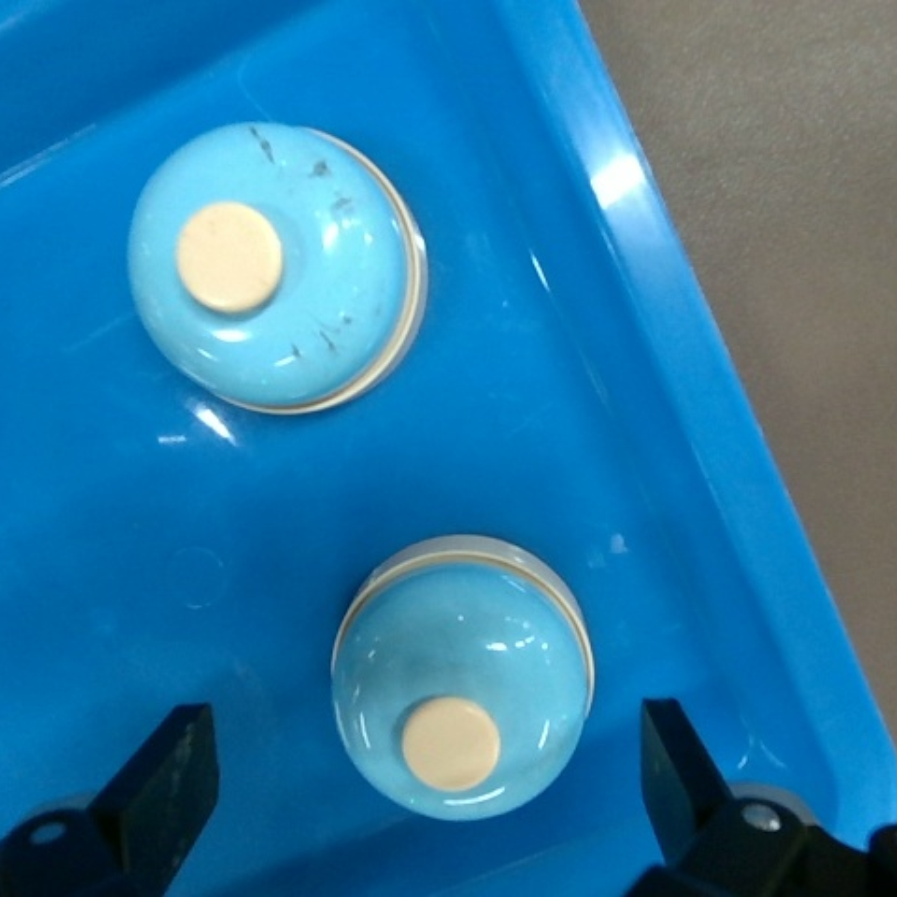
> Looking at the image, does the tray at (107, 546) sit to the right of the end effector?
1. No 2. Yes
1.
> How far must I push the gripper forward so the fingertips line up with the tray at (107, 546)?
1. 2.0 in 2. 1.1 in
2.
